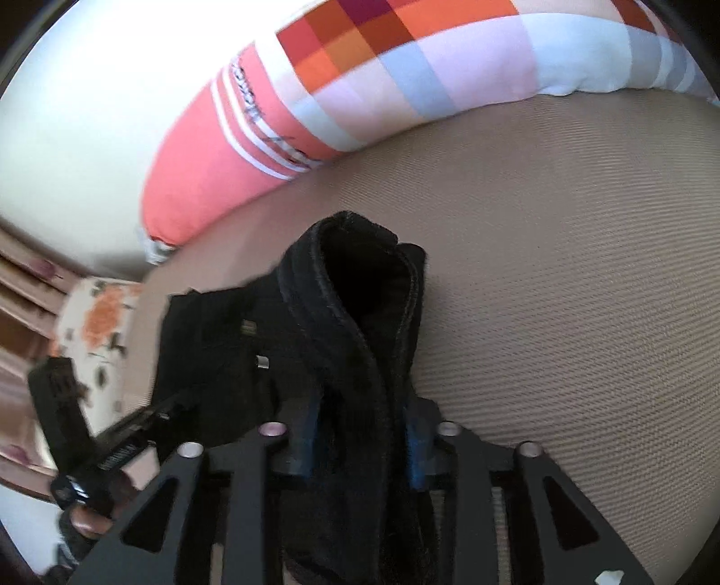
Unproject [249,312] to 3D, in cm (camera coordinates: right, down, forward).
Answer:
(-6.8, 0.4, 16.5)

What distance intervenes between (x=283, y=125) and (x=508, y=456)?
261 millimetres

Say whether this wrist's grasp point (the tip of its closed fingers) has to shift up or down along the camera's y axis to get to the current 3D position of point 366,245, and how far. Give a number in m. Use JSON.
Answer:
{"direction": "up", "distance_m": 0.060}

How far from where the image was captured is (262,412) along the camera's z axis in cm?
13.9

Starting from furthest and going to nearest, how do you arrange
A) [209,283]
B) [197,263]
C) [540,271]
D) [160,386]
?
[197,263] → [209,283] → [160,386] → [540,271]

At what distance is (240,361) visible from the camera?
0.533 ft

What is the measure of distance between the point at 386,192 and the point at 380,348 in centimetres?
14.1

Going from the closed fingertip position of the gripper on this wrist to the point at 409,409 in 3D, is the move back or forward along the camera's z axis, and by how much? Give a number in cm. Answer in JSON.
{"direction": "back", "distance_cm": 4.0}

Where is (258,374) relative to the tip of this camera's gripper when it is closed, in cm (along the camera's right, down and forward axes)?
(-5.8, 0.3, 1.9)

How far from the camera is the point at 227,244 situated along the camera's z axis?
311 millimetres

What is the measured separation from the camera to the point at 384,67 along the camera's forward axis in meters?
0.141

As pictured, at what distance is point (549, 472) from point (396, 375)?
0.064 metres

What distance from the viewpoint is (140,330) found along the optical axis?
43.3cm

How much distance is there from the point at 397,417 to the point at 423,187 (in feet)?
0.521

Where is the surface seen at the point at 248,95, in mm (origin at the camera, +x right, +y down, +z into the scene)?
(-97, -185, 179)

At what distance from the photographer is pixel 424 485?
6.5cm

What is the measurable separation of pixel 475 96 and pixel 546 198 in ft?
0.349

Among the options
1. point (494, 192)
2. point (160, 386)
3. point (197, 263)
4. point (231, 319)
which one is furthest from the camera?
point (197, 263)

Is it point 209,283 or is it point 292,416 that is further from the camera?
point 209,283

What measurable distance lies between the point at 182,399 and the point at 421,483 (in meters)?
0.210

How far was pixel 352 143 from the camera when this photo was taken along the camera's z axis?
0.719 ft

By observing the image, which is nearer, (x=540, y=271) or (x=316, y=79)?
(x=540, y=271)

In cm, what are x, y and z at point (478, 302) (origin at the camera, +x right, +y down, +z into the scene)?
(6.4, -0.1, 13.7)

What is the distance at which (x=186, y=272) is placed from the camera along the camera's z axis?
14.37 inches

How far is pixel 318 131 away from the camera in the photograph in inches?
7.89

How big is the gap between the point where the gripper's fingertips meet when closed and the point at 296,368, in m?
0.032

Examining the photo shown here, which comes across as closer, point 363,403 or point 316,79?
point 363,403
